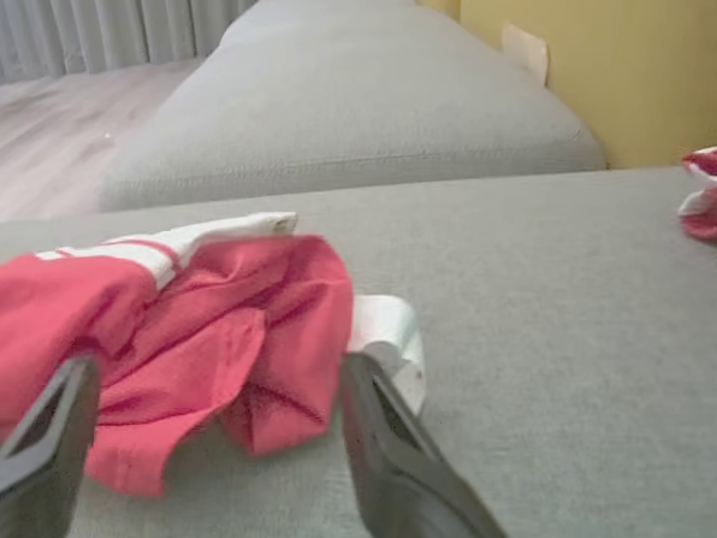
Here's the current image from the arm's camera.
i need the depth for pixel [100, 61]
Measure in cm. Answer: 364 centimeters.
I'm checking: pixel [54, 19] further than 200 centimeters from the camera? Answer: Yes.
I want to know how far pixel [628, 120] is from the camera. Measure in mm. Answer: 685 millimeters.
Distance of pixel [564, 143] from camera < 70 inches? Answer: Yes.
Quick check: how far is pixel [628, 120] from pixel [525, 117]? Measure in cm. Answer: 10 centimeters.
